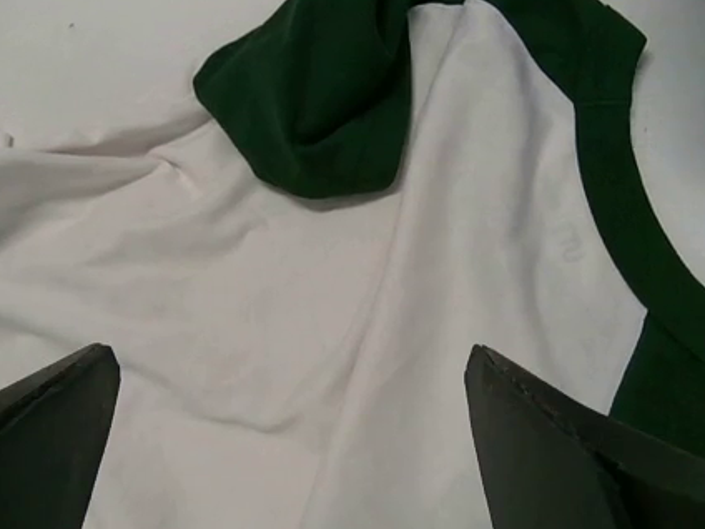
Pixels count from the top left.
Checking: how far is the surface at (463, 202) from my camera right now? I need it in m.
Around 0.328 m.
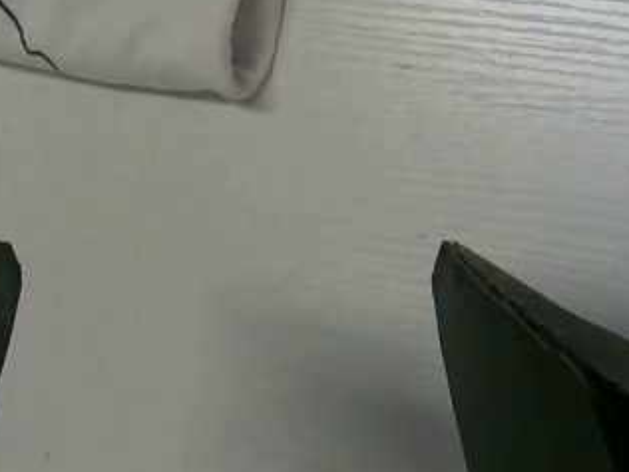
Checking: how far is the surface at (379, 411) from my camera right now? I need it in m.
Around 0.252 m.
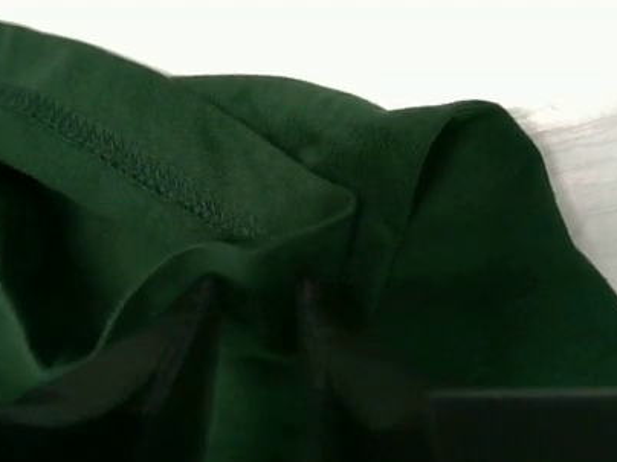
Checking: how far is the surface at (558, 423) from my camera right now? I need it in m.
Around 0.034 m.
